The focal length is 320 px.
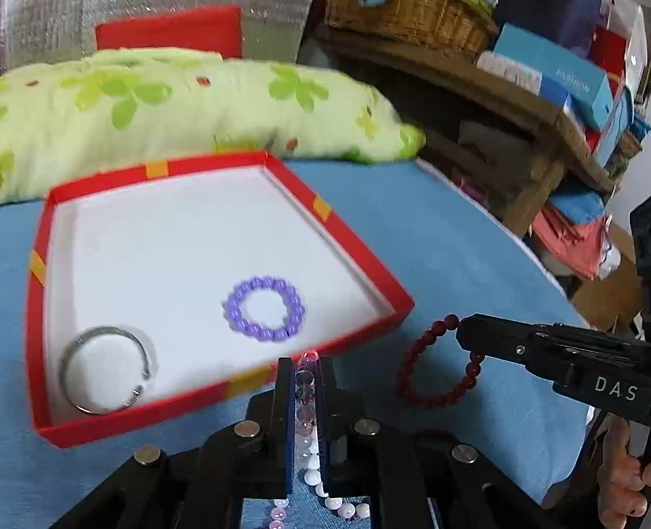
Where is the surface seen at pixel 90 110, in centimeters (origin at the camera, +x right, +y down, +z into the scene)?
(-25.5, -17.9, 25.2)

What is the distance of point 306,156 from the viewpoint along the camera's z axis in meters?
0.441

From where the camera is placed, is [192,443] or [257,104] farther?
[257,104]

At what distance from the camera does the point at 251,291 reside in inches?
9.24

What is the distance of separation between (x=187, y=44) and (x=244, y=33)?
200 millimetres

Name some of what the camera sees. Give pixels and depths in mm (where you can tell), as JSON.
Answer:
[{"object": "pale bead bracelets", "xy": [305, 397]}, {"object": "red tray", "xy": [36, 323], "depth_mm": 143}]

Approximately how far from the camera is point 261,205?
1.065ft

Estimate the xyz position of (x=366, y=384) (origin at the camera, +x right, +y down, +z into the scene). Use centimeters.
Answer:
(2.9, 8.1, 20.6)

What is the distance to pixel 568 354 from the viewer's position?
3.99 inches

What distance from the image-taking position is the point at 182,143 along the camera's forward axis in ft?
1.085

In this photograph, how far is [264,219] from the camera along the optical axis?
1.013 feet

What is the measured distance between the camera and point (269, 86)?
37.0 cm

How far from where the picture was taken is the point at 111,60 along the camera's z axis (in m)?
0.464

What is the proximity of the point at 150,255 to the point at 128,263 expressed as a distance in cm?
2.1

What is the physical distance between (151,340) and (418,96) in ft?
3.443

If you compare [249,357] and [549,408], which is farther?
[549,408]

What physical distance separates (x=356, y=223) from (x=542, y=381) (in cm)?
27.1

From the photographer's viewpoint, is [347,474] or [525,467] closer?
[347,474]
